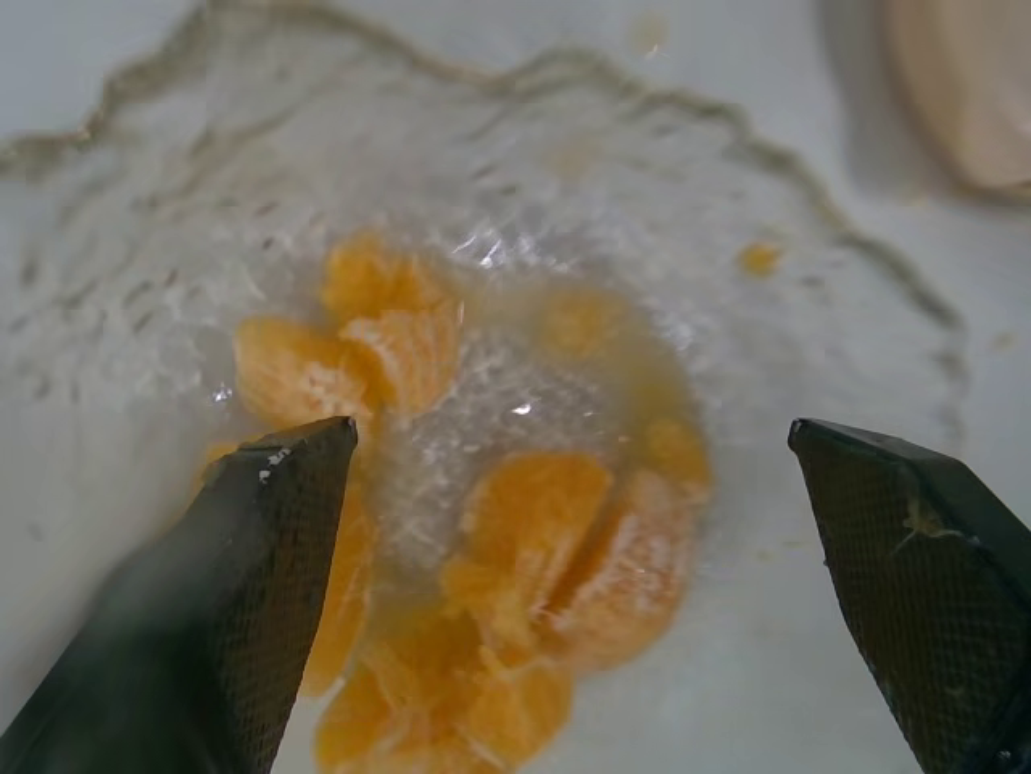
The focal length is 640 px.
What's the biggest dimension of the orange segment at (x=614, y=605)?
2 inches

